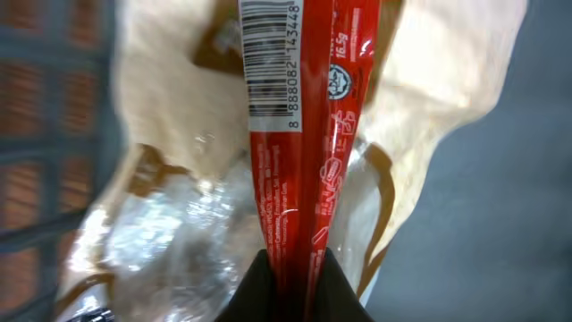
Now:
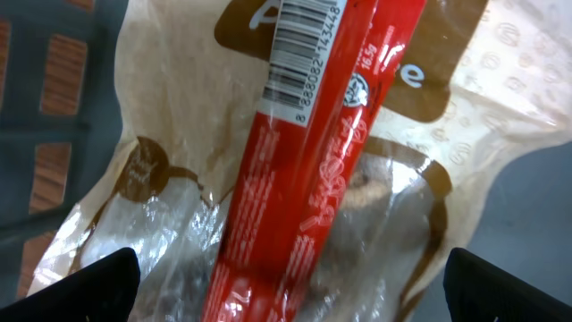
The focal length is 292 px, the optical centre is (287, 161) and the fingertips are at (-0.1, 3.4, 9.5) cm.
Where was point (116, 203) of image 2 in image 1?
[126, 201]
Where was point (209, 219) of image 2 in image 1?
[203, 205]
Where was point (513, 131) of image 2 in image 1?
[433, 112]
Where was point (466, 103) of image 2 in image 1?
[390, 91]
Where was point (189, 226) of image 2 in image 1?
[185, 213]
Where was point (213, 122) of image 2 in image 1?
[195, 127]
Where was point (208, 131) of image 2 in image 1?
[193, 134]
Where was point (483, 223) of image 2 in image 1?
[426, 190]
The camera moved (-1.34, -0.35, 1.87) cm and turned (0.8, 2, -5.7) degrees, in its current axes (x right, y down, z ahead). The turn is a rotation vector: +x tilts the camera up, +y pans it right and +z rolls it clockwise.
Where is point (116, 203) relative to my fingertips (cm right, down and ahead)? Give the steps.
In image 1: (126, 201)
Lens distortion: small
Without the rotation = (126, 201) rotated by (-0.8, -2, 5.7) degrees = (109, 189)
Disparity in y = 189 - 203 = -14 px
Pixels from centre = 189 - 161 = 28 px
Depth = (focal length * move down - pixels from centre * move ahead) / disparity = (292 * (-0.35) - 28 * 1.87) / (-14) = (-102.2 - 52.36) / (-14) = -154.56 / (-14) = 11.0 cm
Right of the camera = (x - centre x) * depth / focal length = (116 - 287) * 11.0 / 292 = -6.4 cm
Down from the camera = (y - centre y) * depth / focal length = (203 - 161) * 11.0 / 292 = 1.6 cm
From the fingertips = (right, down, depth) - fingertips = (-6.4, 1.6, 11.0) - (-0.1, 3.4, 9.5) = (-6.3, -1.8, 1.5) cm
Between the fingers? no
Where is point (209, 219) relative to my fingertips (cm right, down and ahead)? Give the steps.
In image 1: (203, 205)
Lens distortion: small
Without the rotation = (203, 205) rotated by (-0.8, -2, 5.7) degrees = (187, 200)
Disparity in x = 187 - 209 = -22 px
Pixels from centre = 187 - 287 = -100 px
Depth = (focal length * move right - pixels from centre * move ahead) / disparity = (292 * (-1.34) - (-100) * 1.87) / (-22) = (-391.28 - (-187)) / (-22) = -204.28 / (-22) = 9.3 cm
Right of the camera = (x - centre x) * depth / focal length = (209 - 287) * 9.3 / 292 = -2.5 cm
Down from the camera = (y - centre y) * depth / focal length = (219 - 161) * 9.3 / 292 = 1.8 cm
From the fingertips = (right, down, depth) - fingertips = (-2.5, 1.8, 9.3) - (-0.1, 3.4, 9.5) = (-2.4, -1.6, -0.2) cm
Between the fingers? maybe
